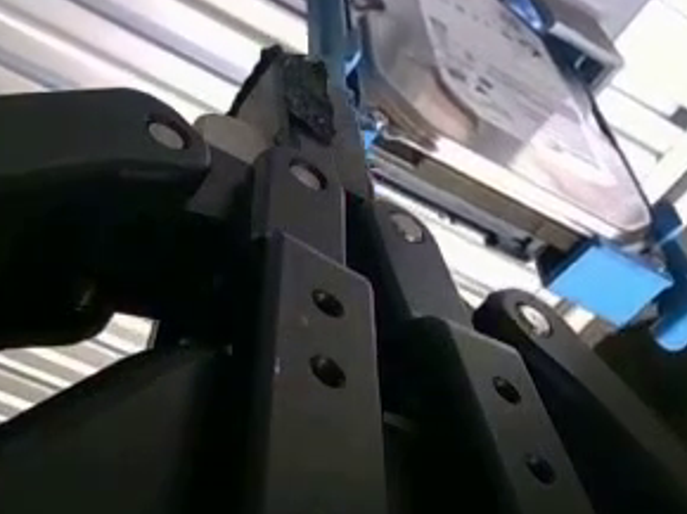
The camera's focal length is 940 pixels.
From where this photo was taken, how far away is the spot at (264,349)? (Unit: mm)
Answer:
82 millimetres
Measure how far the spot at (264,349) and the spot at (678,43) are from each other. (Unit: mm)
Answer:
349 millimetres
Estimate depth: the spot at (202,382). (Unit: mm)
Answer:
86 millimetres
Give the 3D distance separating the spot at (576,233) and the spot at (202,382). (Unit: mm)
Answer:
173 millimetres
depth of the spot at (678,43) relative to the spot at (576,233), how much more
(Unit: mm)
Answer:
144 millimetres
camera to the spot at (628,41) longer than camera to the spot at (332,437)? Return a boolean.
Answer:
true
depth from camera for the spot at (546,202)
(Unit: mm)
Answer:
237 millimetres
